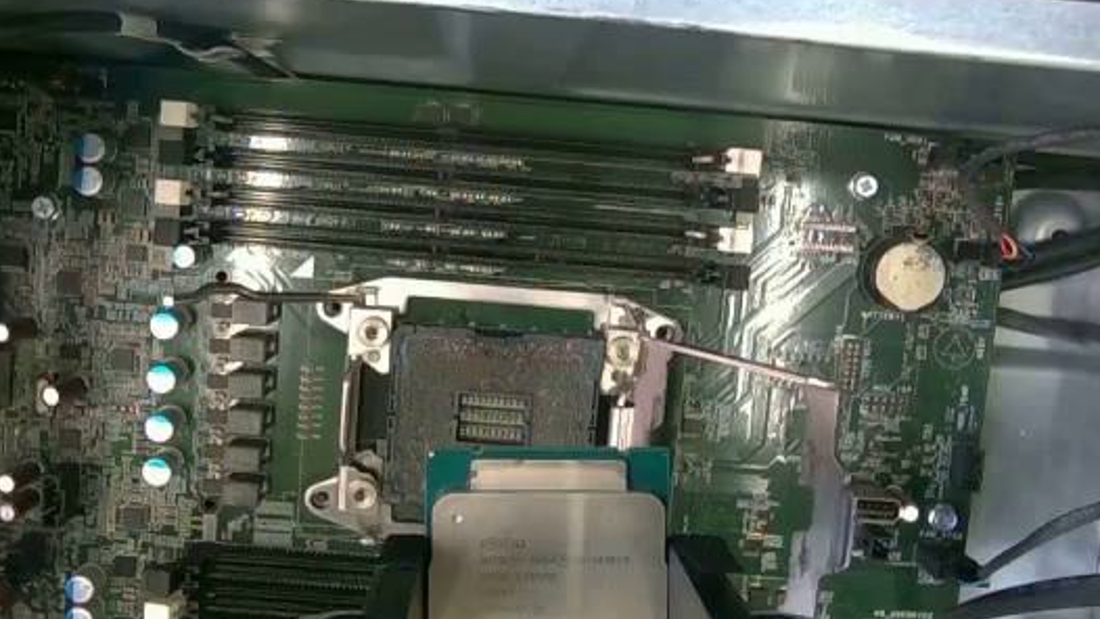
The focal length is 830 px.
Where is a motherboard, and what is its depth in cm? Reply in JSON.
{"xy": [251, 291], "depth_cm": 23.2}
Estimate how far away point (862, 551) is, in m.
0.240
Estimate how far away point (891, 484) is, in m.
0.242
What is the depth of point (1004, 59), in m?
0.084
